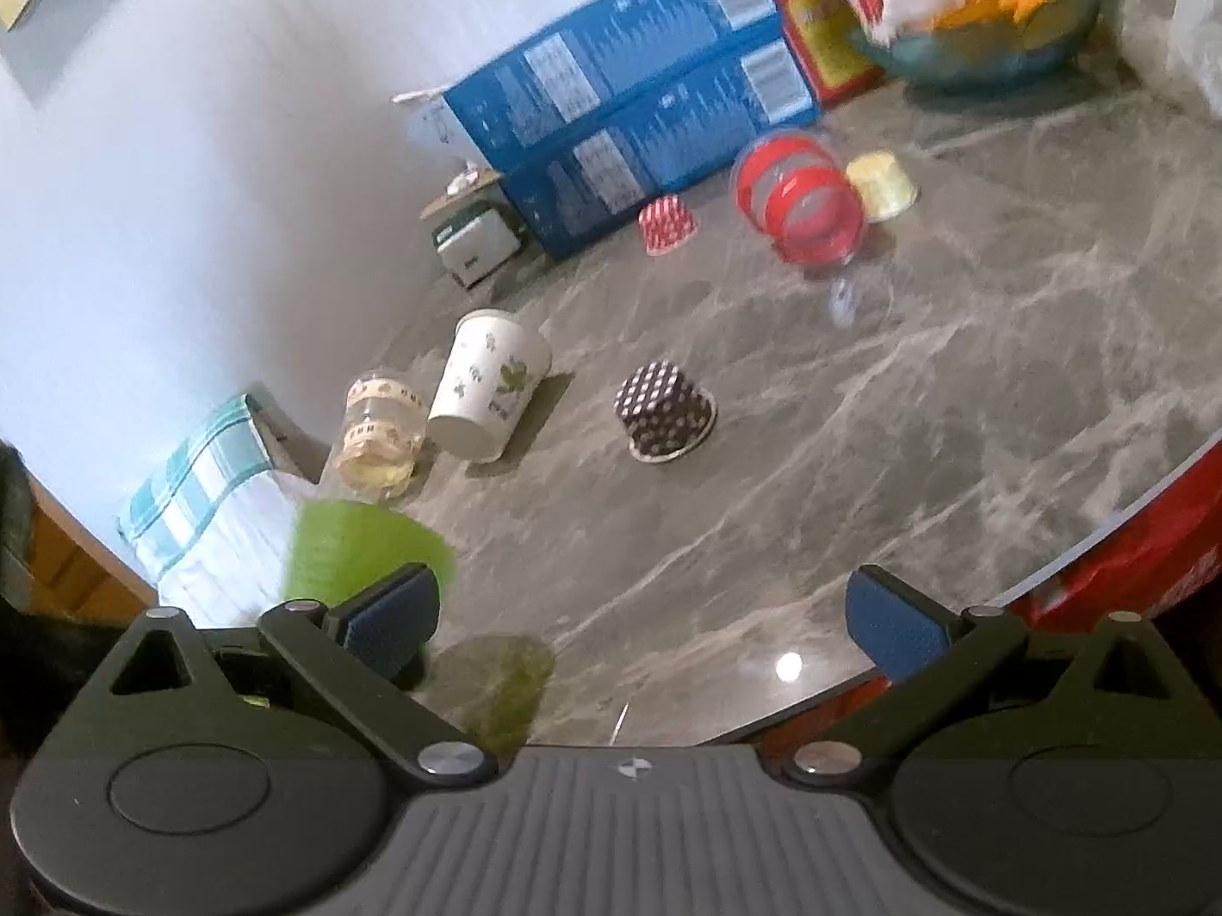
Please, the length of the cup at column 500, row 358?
9.4 cm
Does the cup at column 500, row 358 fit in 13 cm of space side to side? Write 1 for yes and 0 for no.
1
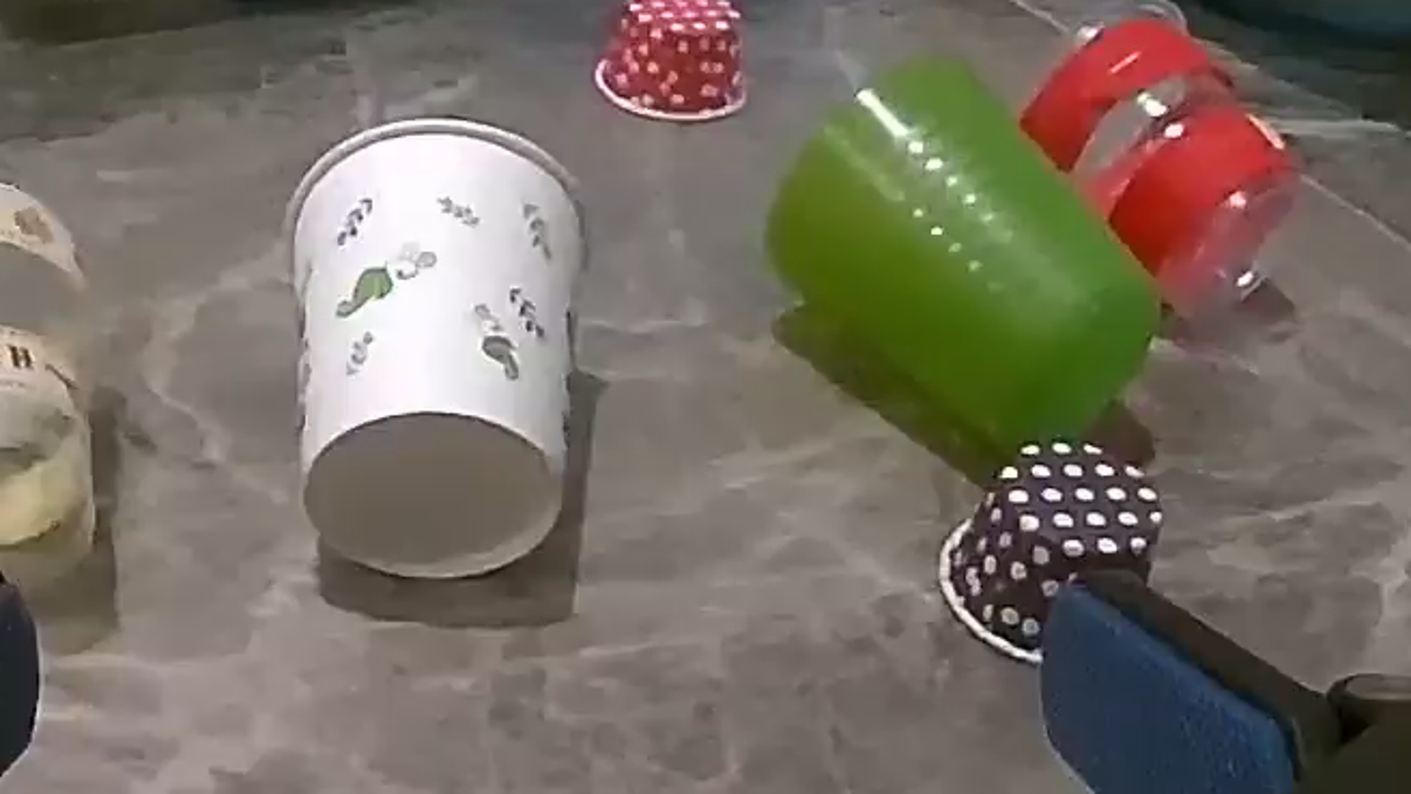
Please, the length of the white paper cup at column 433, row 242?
9.7 cm
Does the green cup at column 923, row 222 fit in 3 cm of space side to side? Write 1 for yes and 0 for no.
0
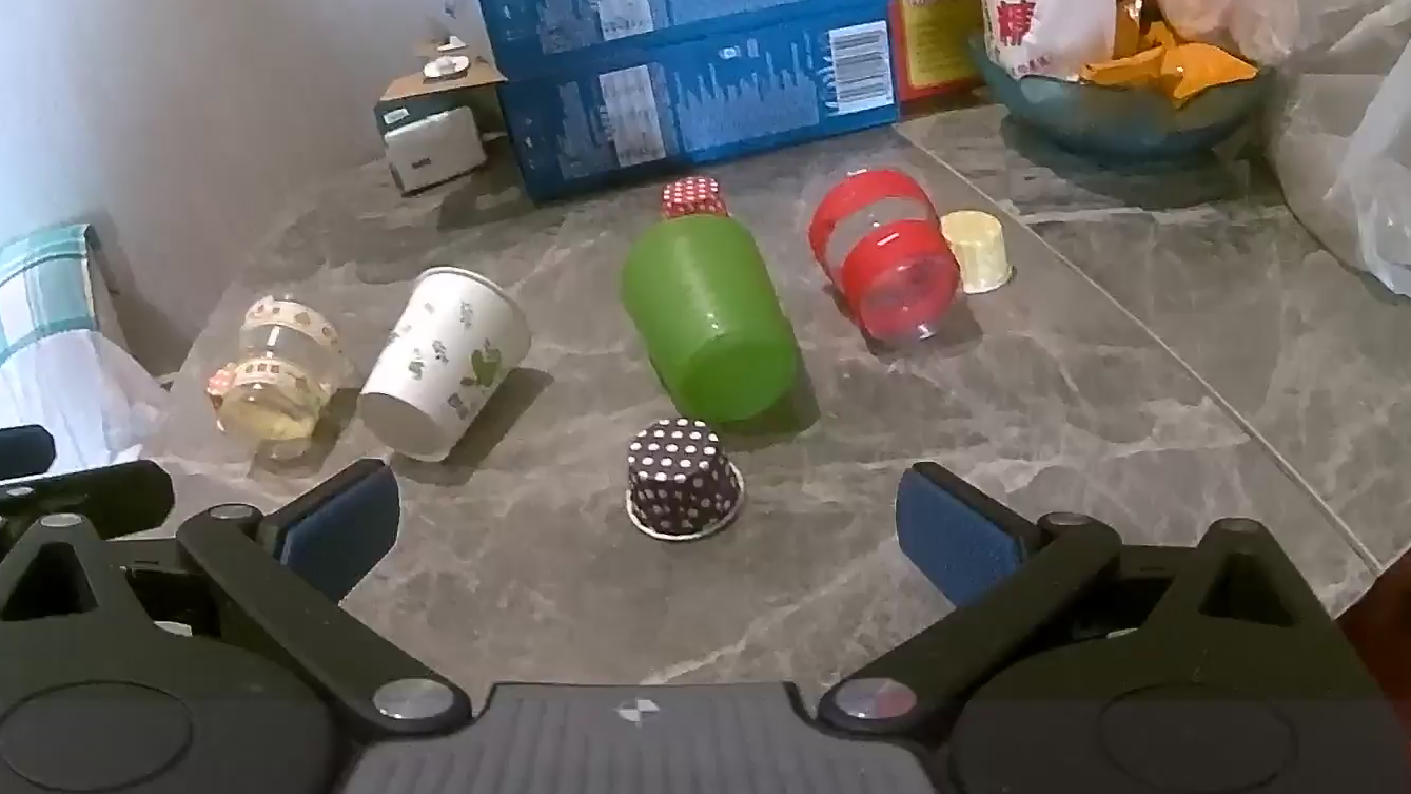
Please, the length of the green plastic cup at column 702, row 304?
10.1 cm
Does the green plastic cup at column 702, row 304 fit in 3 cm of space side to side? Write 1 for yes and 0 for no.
0
